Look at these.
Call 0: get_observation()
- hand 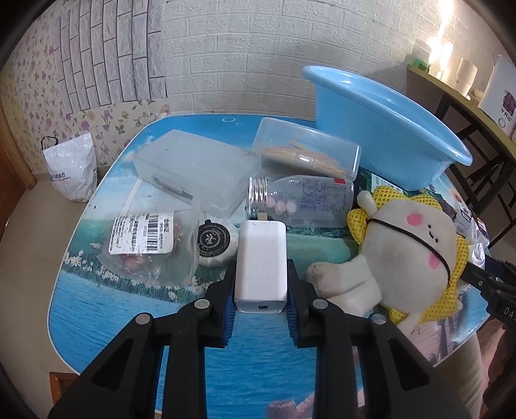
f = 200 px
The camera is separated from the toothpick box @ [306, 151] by 153 millimeters.
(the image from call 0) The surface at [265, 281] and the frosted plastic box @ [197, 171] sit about 104 millimeters from each other.
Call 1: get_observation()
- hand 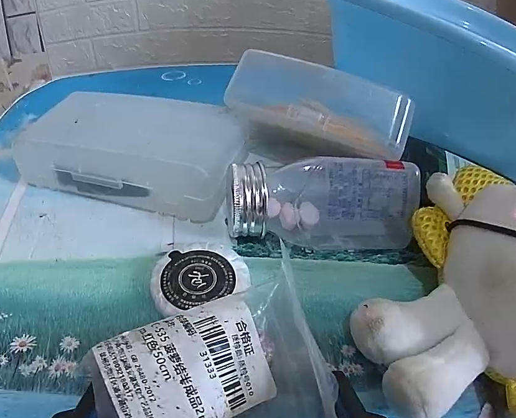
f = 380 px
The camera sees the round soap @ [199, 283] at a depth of 140 millimeters.
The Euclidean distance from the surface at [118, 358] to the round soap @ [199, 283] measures 54 millimeters.
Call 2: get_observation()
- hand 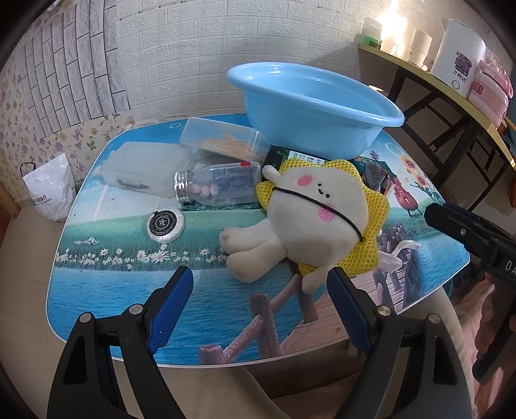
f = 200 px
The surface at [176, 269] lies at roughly 151 millimeters from the camera.
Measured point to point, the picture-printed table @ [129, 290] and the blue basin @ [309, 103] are 225 millimeters apart.
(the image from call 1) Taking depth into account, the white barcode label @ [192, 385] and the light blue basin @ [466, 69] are 187 millimeters apart.
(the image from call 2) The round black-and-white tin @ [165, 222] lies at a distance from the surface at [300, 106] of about 166 millimeters.
